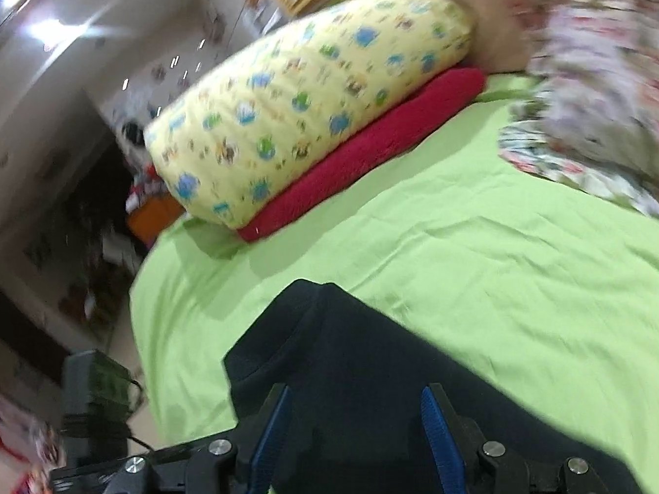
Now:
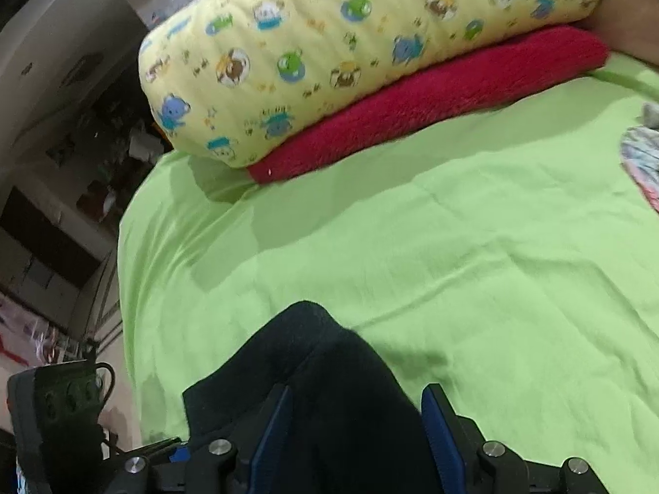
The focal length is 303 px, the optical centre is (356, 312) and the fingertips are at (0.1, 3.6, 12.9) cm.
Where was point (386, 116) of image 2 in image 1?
[334, 173]
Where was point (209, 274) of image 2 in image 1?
[222, 308]
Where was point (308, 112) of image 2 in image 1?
[280, 179]
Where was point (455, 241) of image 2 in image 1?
[390, 234]
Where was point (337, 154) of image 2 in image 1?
[305, 208]
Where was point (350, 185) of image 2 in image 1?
[318, 224]
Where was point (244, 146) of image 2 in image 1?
[238, 210]
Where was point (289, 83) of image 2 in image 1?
[266, 160]
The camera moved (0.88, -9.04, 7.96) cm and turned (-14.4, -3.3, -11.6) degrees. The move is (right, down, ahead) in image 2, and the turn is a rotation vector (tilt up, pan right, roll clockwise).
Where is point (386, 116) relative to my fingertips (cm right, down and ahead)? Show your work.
Match in image 1: (334, 173)
Lens distortion: too large to triangulate
Depth by eye ≈ 23.7 cm
Right of the camera ≈ 2.8 cm
Down from the camera ≈ -18.2 cm
Offset = (right, down, depth) - fingertips = (2.8, -18.2, 23.7) - (0.1, 3.6, 12.9) = (2.7, -21.8, 10.8) cm
Would the fingertips close on that exact spot? no
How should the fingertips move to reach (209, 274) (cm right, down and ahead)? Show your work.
Match in image 1: (222, 308)
Lens distortion: significant, but it mostly cancels in the depth
Without the rotation = (222, 308) rotated by (14.4, 3.3, 11.6) degrees = (248, 205)
Parallax in y = 205 - 274 = -69 px
Pixels from centre = 205 - 312 = -107 px
Depth = (focal length · move down - pixels from centre · move ahead) / parallax = (303 · (-9.04) - (-107) · 7.96) / (-69) = (-2739.12 - (-851.72)) / (-69) = -1887.4 / (-69) = 27.4 cm
Right of the camera ≈ -14.6 cm
Down from the camera ≈ -3.8 cm
Offset = (right, down, depth) - fingertips = (-14.6, -3.8, 27.4) - (0.1, 3.6, 12.9) = (-14.7, -7.4, 14.5) cm
Would the fingertips close on that exact spot? no
